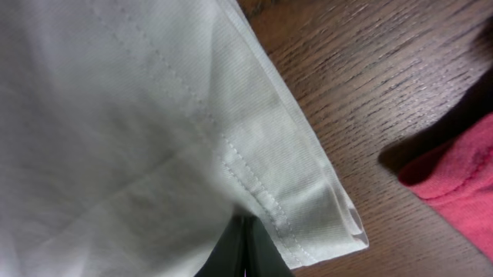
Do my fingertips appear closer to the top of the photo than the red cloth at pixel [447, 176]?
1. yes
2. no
2. no
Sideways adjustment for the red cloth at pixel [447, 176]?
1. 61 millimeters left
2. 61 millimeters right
2. 61 millimeters right
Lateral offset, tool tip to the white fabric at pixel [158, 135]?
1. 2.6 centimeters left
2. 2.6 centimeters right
1. 2.6 centimeters left
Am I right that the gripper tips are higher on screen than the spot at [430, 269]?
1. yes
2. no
1. yes
